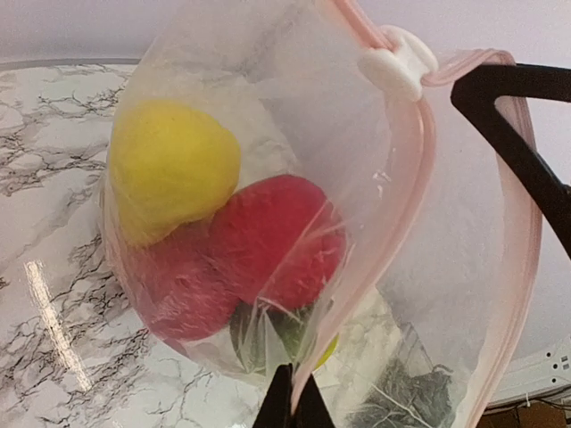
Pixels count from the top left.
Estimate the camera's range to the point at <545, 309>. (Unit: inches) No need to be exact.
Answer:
I'd say 17 in.
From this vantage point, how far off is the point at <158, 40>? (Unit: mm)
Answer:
I'd say 464 mm.
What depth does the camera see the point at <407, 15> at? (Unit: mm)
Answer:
It's roughly 455 mm from the lens.
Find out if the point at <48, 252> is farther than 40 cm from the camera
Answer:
No
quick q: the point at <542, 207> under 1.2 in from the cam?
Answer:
No
